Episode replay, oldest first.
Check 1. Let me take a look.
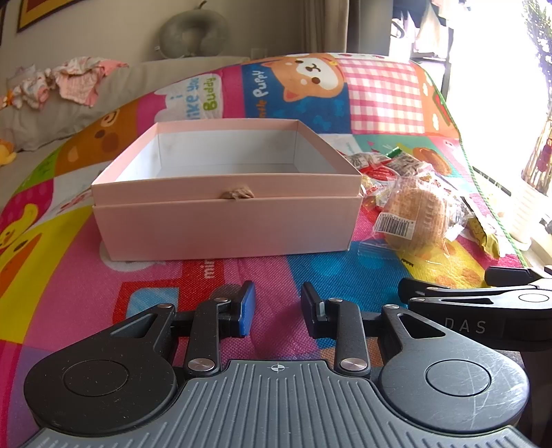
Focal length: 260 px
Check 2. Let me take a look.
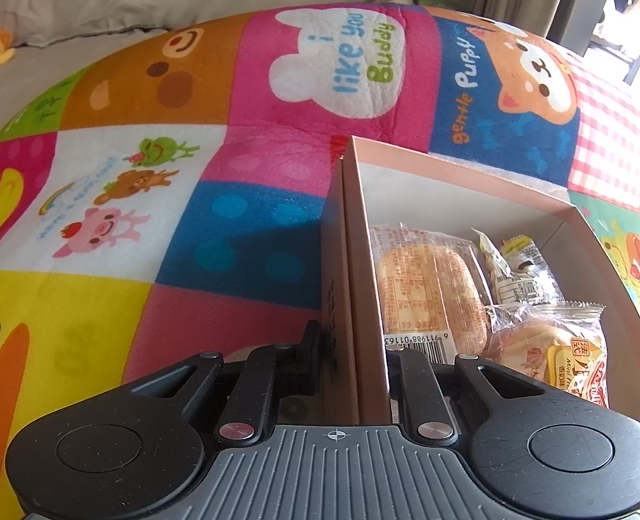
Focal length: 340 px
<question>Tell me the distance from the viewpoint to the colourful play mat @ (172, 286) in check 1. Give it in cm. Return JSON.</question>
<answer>{"estimate_cm": 16.1}</answer>
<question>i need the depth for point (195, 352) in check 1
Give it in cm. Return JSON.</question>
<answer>{"estimate_cm": 6.2}</answer>
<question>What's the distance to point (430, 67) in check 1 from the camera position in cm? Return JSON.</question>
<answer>{"estimate_cm": 202.0}</answer>
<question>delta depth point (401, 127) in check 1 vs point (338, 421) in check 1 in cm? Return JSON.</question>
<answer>{"estimate_cm": 42.7}</answer>
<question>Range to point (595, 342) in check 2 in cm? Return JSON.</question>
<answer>{"estimate_cm": 11.0}</answer>
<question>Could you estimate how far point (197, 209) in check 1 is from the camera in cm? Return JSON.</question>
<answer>{"estimate_cm": 15.9}</answer>
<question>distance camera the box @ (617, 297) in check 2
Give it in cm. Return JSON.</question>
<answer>{"estimate_cm": 14.8}</answer>
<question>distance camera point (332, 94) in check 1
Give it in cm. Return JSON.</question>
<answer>{"estimate_cm": 43.3}</answer>
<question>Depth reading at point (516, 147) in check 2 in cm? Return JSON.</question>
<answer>{"estimate_cm": 30.8}</answer>
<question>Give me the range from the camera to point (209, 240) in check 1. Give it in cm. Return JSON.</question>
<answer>{"estimate_cm": 17.4}</answer>
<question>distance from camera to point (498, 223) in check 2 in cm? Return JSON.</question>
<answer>{"estimate_cm": 22.1}</answer>
